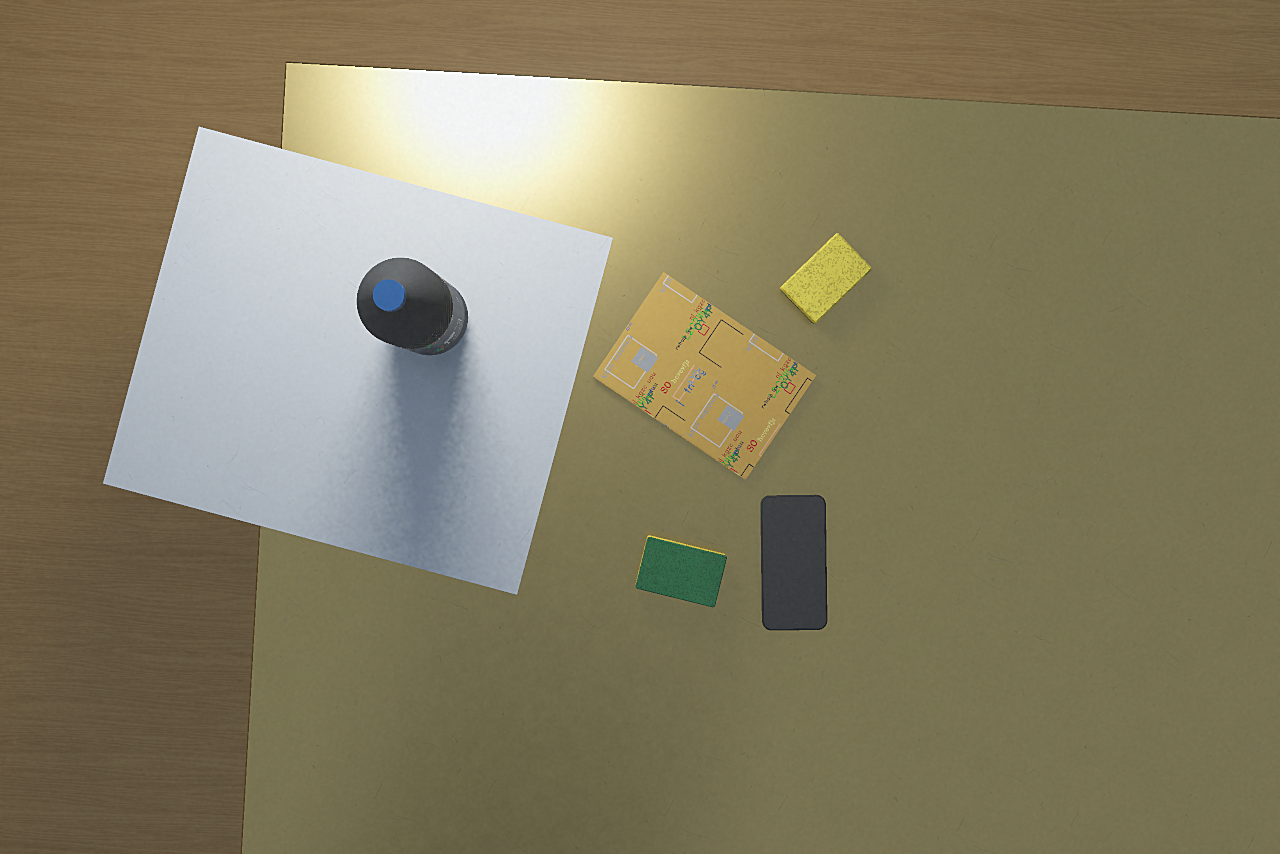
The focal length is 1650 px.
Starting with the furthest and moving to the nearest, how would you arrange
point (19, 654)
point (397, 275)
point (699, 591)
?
point (19, 654) > point (699, 591) > point (397, 275)

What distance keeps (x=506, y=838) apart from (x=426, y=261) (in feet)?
2.18

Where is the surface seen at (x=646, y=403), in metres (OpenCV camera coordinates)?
(0.007, -0.027, 1.879)

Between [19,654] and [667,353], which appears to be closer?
[667,353]

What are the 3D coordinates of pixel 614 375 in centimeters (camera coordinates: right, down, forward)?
(-2.9, -5.8, 187.9)

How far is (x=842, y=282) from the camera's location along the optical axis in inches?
73.23

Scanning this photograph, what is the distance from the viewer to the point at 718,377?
1.88 m

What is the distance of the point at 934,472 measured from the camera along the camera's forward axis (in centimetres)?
189.0

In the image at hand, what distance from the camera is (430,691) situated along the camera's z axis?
189.0 centimetres

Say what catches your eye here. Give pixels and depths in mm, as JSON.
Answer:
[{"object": "bottle", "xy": [411, 307], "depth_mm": 1612}, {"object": "sponge", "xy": [825, 278], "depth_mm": 1860}]

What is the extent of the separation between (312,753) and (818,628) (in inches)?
23.42

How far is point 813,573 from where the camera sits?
1882mm

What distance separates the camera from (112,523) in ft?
9.12

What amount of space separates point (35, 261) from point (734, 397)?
146.2 cm

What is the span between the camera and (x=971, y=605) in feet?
6.20

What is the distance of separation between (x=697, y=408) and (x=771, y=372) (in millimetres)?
93

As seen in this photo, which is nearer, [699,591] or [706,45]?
[699,591]

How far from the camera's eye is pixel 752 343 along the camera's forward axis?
187.9 cm
